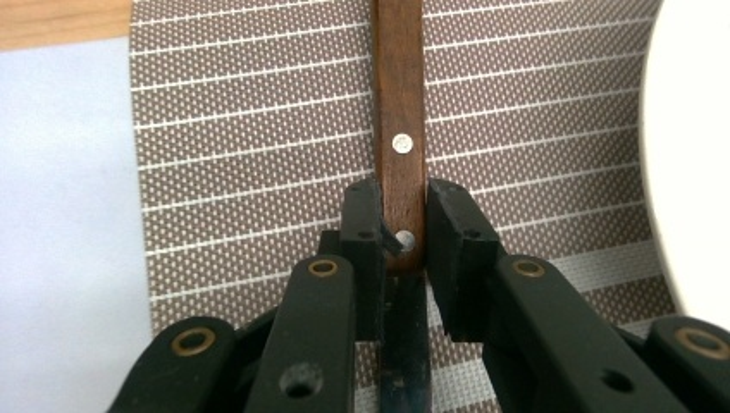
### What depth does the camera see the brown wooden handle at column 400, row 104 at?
approx. 10.0 cm

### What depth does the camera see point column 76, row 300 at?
approx. 10.5 cm

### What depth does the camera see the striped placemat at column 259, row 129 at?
approx. 11.8 cm

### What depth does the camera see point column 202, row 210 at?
approx. 11.2 cm

